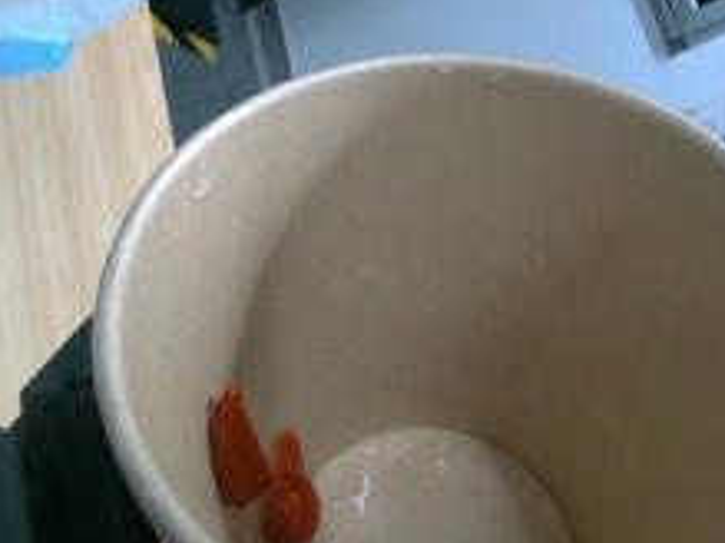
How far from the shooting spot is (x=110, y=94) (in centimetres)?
51.4

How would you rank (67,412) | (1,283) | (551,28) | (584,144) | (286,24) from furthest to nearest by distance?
(286,24)
(551,28)
(1,283)
(584,144)
(67,412)

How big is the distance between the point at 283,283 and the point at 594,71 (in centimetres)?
143.7

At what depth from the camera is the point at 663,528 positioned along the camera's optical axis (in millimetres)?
93

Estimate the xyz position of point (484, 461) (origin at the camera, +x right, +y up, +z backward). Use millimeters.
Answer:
(25, -38, -146)

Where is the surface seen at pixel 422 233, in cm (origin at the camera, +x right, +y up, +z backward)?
(1.0, 0.6, -11.5)

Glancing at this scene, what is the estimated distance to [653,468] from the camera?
0.099m

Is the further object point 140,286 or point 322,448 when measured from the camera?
point 322,448

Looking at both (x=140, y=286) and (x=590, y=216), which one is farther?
(x=590, y=216)

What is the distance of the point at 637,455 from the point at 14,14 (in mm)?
196

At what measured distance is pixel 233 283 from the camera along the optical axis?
0.312 ft

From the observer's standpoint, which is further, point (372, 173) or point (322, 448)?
point (322, 448)

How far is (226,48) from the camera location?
5.837 feet

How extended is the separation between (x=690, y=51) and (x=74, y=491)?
4.783 feet

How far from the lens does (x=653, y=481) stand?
9.7cm

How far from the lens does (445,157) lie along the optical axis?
10.5 centimetres

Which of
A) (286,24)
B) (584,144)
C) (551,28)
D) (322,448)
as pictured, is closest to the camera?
(584,144)

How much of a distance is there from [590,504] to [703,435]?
0.040 meters

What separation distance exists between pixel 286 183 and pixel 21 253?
0.367m

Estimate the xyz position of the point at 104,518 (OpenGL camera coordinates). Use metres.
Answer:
(-0.026, -0.025, -0.074)

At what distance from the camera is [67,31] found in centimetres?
21.9

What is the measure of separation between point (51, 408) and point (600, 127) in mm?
73

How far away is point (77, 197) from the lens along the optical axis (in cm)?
46.0
